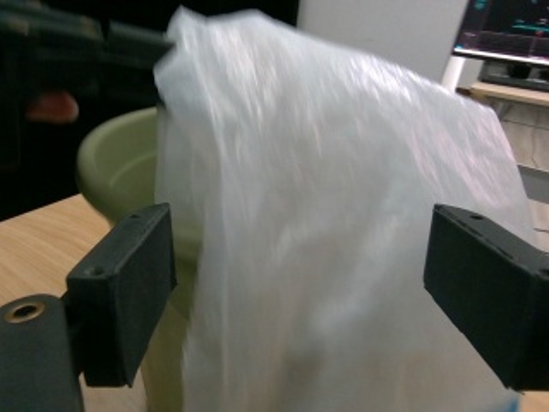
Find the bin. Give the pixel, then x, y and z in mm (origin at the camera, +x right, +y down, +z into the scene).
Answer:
(117, 162), at (-100, -28, 234)

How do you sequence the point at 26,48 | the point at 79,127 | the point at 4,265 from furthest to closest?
the point at 79,127 → the point at 4,265 → the point at 26,48

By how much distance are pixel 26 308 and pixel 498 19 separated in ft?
6.31

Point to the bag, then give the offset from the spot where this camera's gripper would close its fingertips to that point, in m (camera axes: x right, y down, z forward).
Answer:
[333, 213], offset (0.019, -0.003, 0.049)

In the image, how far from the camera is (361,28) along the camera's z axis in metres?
1.71

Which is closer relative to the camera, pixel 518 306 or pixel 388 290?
pixel 518 306

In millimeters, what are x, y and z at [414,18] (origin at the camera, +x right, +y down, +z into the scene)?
(598, -805, 1598)

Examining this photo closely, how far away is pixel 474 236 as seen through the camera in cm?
8.4

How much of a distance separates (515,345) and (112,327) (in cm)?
7.5

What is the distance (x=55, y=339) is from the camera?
55mm

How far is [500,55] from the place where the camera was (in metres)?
1.58

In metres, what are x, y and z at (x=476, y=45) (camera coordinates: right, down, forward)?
(0.857, -0.684, 1.594)

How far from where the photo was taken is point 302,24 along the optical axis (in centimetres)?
184.5

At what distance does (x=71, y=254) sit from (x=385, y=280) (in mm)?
382

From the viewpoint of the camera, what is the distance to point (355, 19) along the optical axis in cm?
171.1

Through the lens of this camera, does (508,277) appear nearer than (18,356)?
No

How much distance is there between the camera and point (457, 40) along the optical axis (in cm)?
160.7

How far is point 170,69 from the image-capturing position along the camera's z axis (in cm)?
16.6

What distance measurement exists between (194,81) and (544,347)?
0.14 metres
